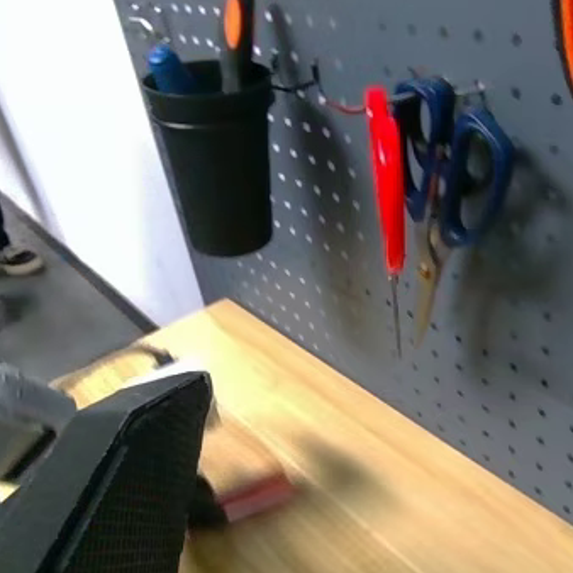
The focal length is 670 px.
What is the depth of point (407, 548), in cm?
45.1
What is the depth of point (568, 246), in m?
0.346
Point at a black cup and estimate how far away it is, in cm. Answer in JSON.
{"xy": [214, 133], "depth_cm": 41.1}
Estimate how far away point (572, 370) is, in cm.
39.8
